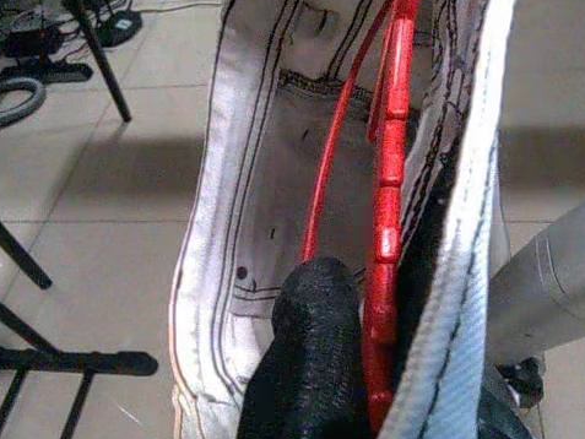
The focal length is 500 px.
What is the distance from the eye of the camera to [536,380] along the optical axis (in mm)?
529

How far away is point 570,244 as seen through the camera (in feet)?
1.25

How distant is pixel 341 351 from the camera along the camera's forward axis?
6.7 cm

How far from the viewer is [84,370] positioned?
966 mm

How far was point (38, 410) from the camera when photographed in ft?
3.04

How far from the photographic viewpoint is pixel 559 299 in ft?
1.30

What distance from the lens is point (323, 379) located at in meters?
0.06

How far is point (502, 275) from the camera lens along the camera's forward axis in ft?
1.54

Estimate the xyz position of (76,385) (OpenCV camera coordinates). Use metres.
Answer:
(-0.406, 0.314, 0.947)

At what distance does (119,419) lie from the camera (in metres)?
0.89
